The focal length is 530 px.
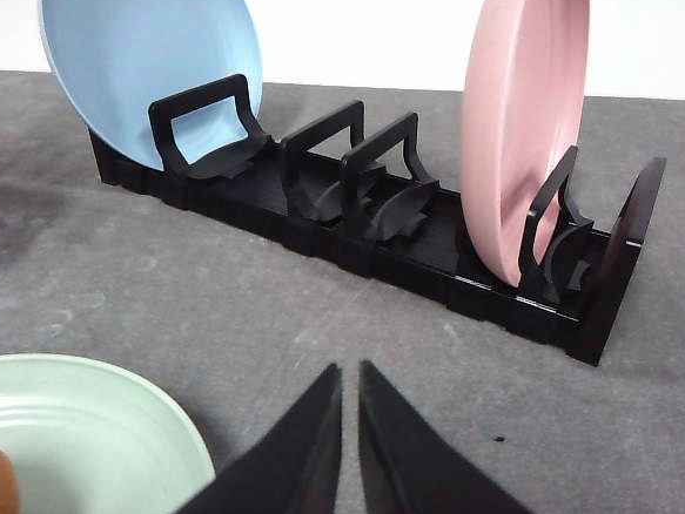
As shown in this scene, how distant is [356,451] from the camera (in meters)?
0.242

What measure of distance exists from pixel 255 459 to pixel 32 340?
0.264 m

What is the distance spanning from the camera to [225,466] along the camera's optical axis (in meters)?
0.235

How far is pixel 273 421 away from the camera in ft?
0.835

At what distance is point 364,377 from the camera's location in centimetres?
11.7

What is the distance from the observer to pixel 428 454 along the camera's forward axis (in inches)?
3.28

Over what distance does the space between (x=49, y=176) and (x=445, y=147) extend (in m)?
0.365

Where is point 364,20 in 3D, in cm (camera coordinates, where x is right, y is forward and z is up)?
(2.8, 65.4, 29.1)

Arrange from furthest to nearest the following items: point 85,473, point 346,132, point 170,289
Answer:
1. point 346,132
2. point 170,289
3. point 85,473

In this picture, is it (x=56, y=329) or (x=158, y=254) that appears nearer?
(x=56, y=329)

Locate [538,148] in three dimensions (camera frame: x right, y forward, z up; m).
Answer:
(0.137, 0.370, 0.076)

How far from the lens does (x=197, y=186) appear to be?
406 mm

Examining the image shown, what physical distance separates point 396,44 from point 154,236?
0.428 metres

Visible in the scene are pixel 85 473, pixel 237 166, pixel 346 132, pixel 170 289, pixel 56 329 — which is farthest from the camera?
pixel 346 132

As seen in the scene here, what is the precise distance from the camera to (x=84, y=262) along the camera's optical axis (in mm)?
356

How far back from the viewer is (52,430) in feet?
0.780

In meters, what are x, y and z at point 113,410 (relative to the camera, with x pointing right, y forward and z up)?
(-0.102, 0.241, -0.069)

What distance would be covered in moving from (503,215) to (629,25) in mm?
451

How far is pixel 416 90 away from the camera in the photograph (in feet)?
2.262

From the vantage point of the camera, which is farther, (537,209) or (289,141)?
(289,141)

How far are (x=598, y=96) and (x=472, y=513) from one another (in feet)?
2.372

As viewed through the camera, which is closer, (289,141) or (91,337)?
(91,337)

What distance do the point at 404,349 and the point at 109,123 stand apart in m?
0.273
